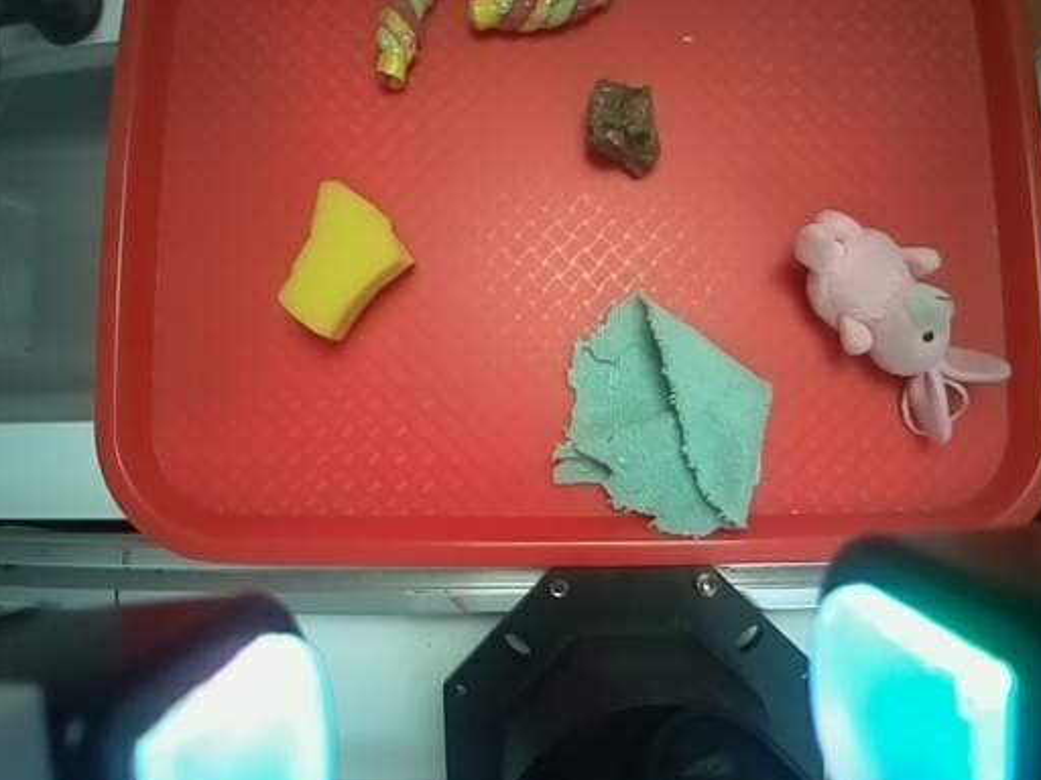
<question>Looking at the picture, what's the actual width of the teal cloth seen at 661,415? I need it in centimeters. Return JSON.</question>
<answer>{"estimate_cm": 9.2}</answer>
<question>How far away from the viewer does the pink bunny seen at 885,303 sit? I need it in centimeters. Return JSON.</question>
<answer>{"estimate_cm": 28.0}</answer>
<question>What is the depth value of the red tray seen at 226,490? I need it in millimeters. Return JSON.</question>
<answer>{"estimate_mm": 297}</answer>
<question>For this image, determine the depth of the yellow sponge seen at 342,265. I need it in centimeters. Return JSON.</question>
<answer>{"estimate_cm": 27.0}</answer>
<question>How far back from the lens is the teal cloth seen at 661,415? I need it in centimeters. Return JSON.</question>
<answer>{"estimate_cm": 28.6}</answer>
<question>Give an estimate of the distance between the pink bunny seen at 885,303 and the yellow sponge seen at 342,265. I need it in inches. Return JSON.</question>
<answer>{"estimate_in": 8.9}</answer>
